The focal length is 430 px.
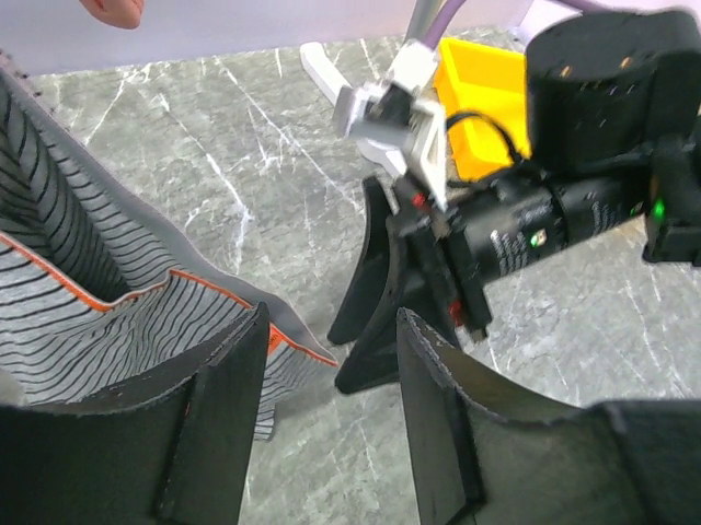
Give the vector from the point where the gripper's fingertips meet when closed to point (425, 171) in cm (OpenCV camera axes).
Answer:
(4.5, -6.5, 6.7)

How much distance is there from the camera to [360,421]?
0.385 meters

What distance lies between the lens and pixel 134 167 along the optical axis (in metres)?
0.459

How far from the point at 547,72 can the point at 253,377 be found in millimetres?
173

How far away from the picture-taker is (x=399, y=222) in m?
0.208

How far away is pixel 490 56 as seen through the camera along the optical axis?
0.651m

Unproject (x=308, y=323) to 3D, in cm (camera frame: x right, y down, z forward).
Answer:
(-4.0, 5.7, 42.0)

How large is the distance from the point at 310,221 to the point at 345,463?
25.1cm

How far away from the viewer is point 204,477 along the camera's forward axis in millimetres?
87

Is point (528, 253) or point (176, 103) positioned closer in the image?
point (528, 253)

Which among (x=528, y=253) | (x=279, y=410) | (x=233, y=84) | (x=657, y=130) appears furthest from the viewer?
(x=233, y=84)

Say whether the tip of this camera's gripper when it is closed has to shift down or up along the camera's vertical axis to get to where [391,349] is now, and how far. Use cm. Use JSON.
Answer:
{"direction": "down", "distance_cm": 3.1}

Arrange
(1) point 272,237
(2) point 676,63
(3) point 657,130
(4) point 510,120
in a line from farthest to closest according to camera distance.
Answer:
(4) point 510,120, (1) point 272,237, (3) point 657,130, (2) point 676,63

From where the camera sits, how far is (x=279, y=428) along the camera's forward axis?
365 mm

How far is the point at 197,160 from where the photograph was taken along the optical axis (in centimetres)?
48.6

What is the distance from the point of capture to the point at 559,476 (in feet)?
0.138

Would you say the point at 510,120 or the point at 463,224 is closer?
the point at 463,224

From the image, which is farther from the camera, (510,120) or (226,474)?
(510,120)

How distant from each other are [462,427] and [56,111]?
22.39 inches

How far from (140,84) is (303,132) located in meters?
0.206

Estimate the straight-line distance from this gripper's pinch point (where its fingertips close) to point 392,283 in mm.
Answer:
80

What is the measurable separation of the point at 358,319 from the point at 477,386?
0.222 metres

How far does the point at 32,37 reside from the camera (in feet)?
1.524

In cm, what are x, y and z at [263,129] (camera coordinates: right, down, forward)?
(-10.7, -17.0, 53.4)

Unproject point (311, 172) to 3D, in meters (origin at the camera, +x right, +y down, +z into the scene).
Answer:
(-0.045, -0.112, 0.518)

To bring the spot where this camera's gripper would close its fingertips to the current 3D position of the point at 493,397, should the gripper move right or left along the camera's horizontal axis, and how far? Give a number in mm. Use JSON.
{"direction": "right", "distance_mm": 31}

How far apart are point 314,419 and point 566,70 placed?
0.318 metres
